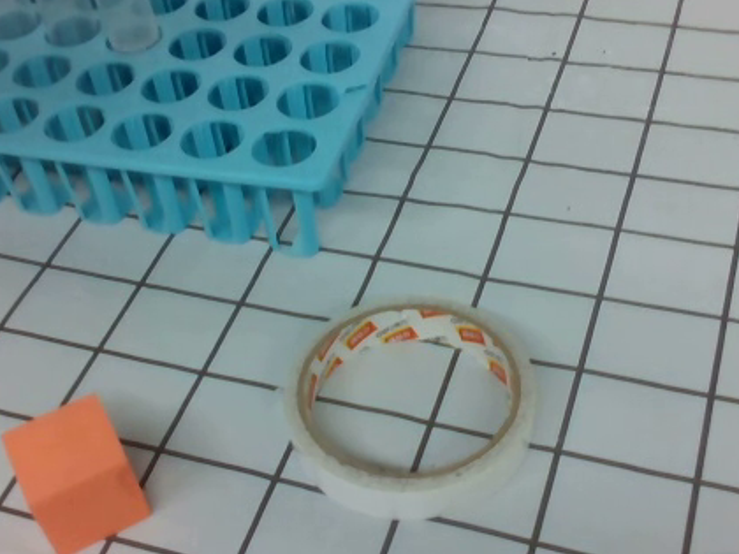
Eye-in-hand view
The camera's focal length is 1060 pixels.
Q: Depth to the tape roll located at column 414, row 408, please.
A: about 41.1 centimeters
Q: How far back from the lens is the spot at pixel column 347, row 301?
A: about 45.3 centimeters
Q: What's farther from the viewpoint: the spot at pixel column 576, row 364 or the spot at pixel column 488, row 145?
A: the spot at pixel column 488, row 145
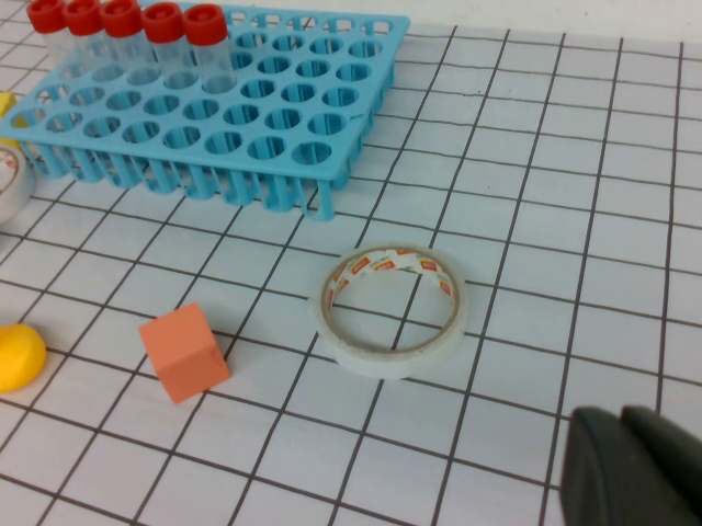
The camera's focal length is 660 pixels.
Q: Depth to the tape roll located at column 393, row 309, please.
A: about 41.8 centimeters
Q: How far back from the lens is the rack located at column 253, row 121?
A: about 50.9 centimeters
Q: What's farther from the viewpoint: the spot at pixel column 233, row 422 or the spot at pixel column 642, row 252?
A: the spot at pixel column 642, row 252
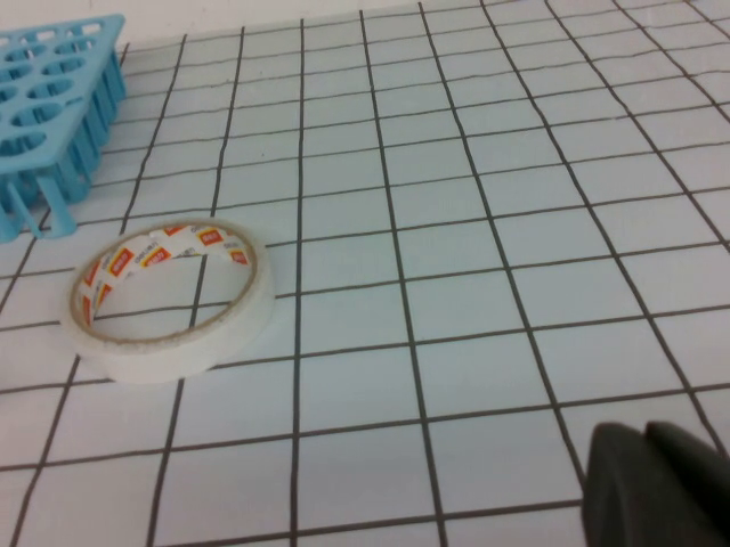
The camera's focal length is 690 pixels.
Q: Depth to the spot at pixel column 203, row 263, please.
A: about 34.7 centimeters
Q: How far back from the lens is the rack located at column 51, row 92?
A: about 42.0 centimeters
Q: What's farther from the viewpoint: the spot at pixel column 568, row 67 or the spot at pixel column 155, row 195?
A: the spot at pixel column 568, row 67
